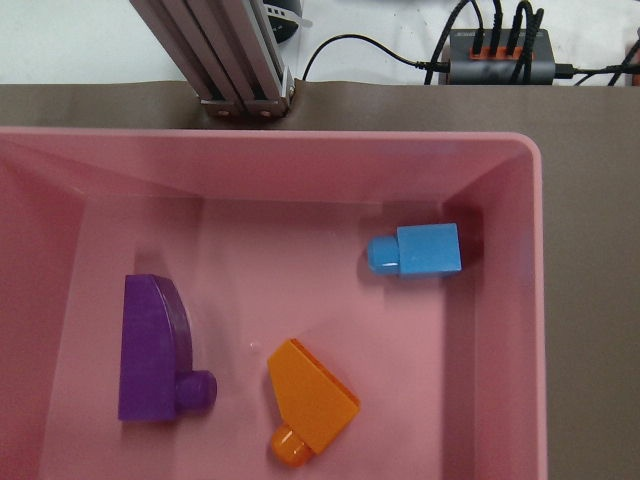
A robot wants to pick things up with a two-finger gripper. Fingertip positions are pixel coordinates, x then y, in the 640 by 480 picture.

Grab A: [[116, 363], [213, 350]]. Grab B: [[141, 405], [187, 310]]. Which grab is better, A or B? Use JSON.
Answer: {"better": "A", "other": "too_narrow"}

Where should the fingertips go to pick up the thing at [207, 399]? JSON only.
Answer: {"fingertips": [[113, 362], [217, 350]]}

